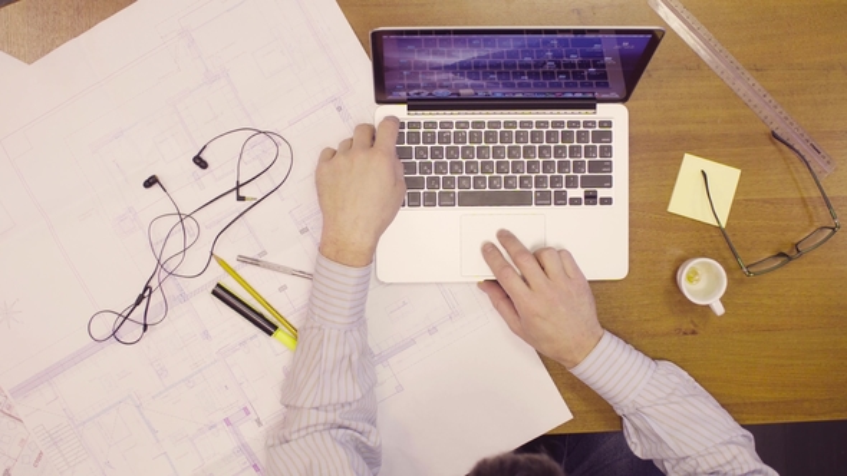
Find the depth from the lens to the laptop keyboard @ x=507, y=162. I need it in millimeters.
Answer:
about 822 mm
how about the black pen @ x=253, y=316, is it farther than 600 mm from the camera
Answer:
yes
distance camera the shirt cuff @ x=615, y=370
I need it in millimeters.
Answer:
about 798 mm
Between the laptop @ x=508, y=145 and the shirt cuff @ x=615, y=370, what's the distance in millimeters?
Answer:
about 297 mm
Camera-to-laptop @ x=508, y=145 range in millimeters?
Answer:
about 823 mm
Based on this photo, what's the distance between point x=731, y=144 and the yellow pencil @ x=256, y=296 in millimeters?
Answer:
about 625 mm
